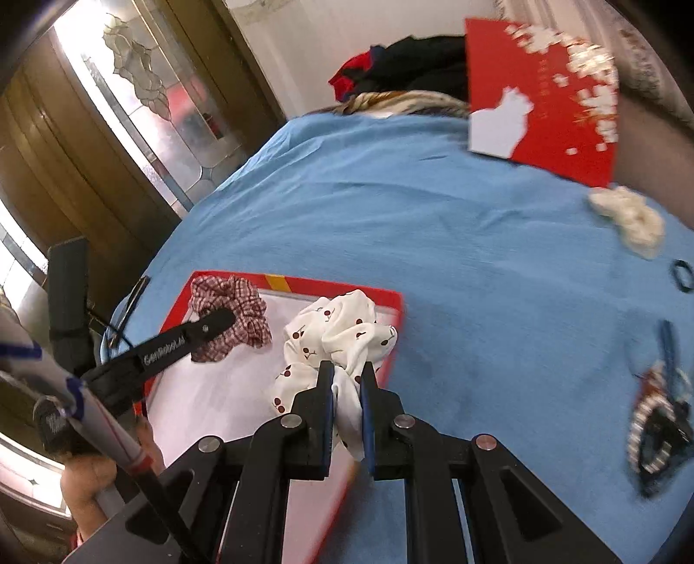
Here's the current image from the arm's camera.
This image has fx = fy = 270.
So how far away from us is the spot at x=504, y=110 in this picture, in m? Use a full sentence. The distance between the lens and the spot at x=504, y=110 is 0.255 metres.
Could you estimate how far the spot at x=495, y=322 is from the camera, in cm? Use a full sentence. From the viewpoint of this photo, the spot at x=495, y=322 is 19.1 centimetres away.
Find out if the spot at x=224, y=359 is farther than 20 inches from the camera Nope.
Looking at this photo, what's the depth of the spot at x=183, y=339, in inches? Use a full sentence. The camera sees the spot at x=183, y=339 at a depth of 4.7 inches.
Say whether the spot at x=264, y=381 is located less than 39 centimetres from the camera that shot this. Yep.
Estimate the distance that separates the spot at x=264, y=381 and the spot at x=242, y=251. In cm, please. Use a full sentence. The distance separating the spot at x=264, y=381 and the spot at x=242, y=251 is roughly 20.0 centimetres.
